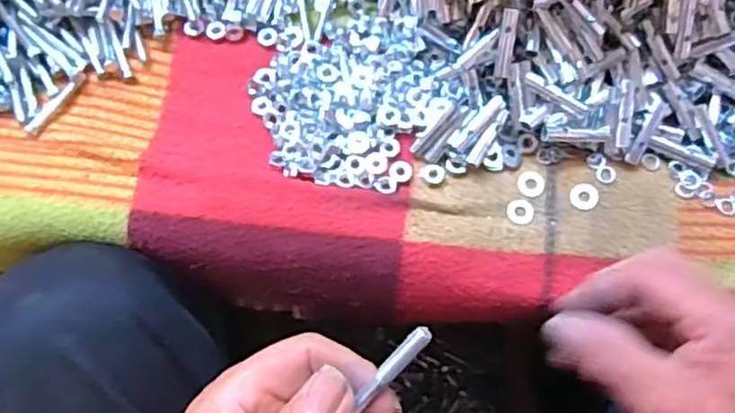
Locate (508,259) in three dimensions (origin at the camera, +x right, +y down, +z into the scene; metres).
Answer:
(0.091, 0.034, 0.429)

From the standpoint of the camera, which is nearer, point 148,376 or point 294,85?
point 148,376

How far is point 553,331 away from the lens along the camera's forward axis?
32.3 centimetres

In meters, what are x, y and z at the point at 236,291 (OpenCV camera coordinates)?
(-0.092, 0.060, 0.469)

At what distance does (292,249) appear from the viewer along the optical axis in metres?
0.437

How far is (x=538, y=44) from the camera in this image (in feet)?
1.400

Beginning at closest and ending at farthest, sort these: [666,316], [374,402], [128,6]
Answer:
[374,402] < [666,316] < [128,6]

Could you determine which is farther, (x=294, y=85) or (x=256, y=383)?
(x=294, y=85)

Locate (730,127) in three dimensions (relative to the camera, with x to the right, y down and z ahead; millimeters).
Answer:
(240, -52, 438)

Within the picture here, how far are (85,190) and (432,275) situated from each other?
0.777ft

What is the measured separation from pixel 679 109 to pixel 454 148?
6.02 inches

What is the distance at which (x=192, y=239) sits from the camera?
1.424 ft

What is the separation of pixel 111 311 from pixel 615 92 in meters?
0.342

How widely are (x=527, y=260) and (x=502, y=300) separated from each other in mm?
30

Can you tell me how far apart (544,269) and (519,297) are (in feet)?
0.078

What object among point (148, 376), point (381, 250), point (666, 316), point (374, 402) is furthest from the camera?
point (381, 250)

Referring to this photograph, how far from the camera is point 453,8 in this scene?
433 mm

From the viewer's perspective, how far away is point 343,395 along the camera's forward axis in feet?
0.868

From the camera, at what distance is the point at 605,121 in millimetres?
444

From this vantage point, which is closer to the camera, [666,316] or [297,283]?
[666,316]

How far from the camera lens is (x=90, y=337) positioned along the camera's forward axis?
1.240 feet

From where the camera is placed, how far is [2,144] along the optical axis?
461mm

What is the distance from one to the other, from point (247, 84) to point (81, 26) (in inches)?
5.11
